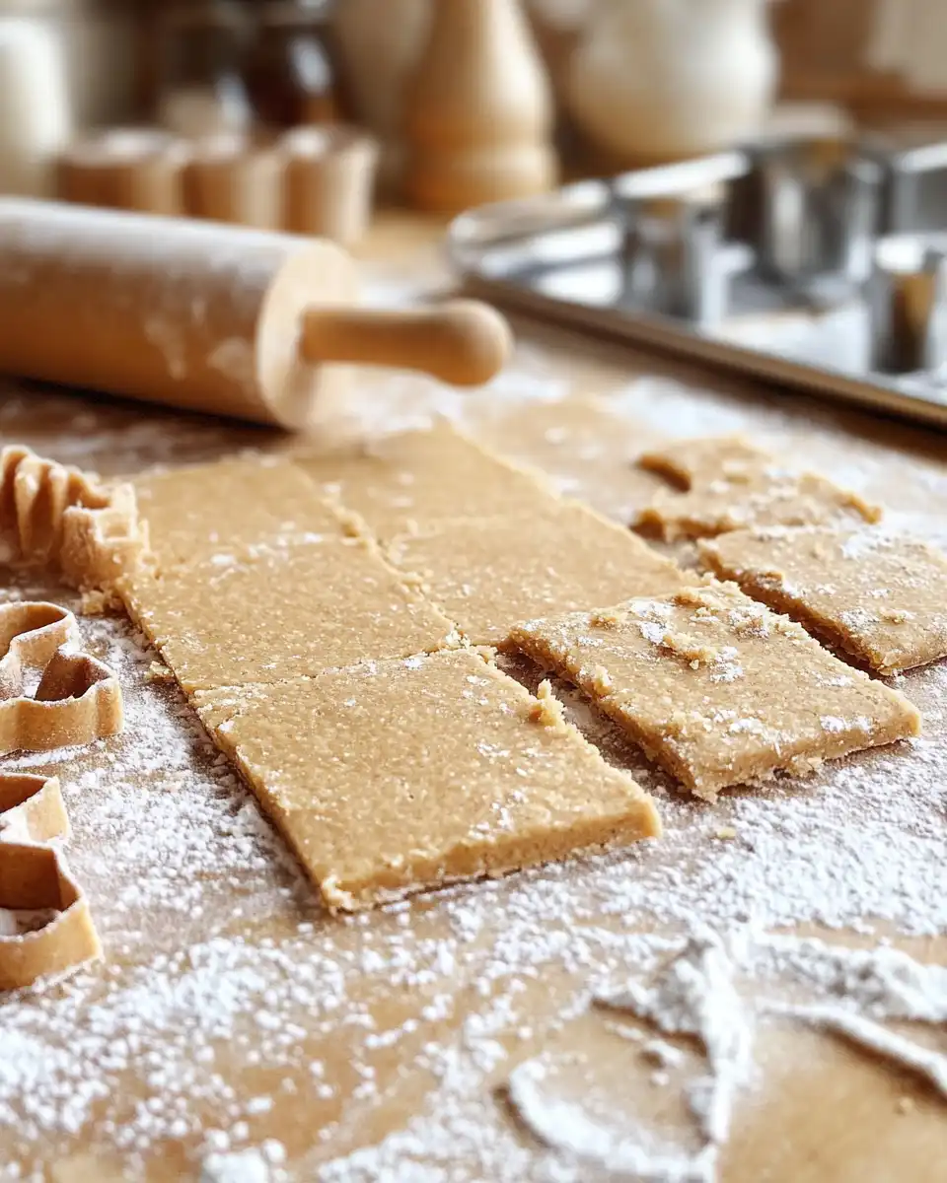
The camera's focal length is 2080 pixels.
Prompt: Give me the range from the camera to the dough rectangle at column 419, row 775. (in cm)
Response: 48.6 cm

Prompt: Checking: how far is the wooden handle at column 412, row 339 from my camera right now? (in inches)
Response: 25.4 in

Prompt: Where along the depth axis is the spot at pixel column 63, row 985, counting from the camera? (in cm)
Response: 44.9 cm

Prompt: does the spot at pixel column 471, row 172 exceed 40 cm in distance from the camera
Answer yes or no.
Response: yes

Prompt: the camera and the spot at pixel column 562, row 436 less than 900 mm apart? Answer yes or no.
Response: yes

